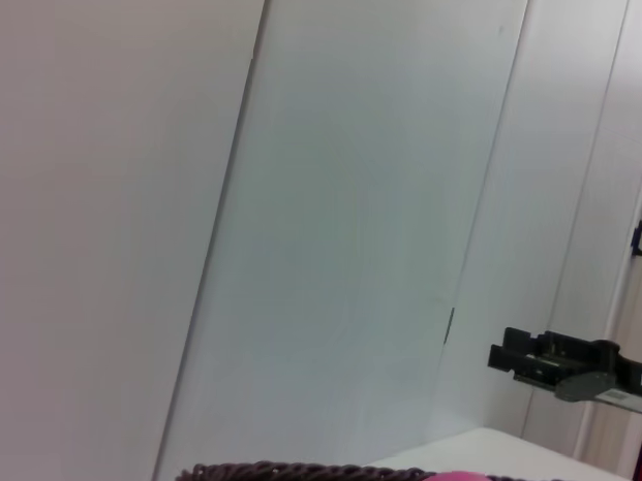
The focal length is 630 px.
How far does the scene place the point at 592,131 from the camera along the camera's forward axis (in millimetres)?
930

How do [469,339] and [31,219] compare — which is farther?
[469,339]

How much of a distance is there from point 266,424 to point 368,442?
17.2cm

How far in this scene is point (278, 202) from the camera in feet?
1.53

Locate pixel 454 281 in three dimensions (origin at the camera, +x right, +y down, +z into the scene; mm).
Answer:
(150, 46, 710)

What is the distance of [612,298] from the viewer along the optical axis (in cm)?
116.6

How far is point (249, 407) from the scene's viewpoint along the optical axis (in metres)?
0.49

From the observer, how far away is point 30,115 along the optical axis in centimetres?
31.8

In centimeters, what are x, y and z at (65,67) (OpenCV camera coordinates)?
(-13.2, -8.9, 32.6)

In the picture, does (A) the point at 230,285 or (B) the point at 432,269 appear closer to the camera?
(A) the point at 230,285

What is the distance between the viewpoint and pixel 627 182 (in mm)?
1103

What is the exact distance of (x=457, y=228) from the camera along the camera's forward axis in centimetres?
69.0

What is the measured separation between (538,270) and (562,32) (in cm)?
31.9

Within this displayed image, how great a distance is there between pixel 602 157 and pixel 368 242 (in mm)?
583

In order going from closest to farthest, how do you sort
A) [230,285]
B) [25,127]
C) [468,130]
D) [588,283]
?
[25,127]
[230,285]
[468,130]
[588,283]

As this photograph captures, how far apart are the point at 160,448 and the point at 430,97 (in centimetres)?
38.5

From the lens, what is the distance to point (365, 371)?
61.0 cm
